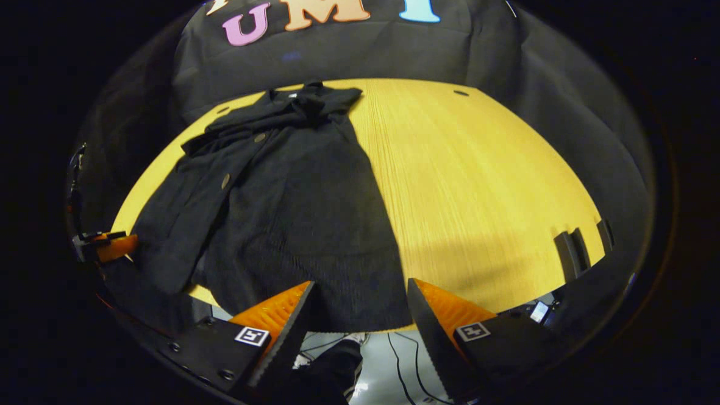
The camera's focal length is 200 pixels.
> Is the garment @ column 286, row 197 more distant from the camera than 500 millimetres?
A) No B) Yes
A)
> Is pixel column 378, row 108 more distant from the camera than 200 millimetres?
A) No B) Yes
B)
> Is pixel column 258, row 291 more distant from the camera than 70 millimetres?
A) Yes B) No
A)
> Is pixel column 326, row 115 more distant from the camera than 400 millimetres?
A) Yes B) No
B)
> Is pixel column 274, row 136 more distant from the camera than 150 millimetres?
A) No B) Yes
B)
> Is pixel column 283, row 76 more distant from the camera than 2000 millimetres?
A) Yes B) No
B)
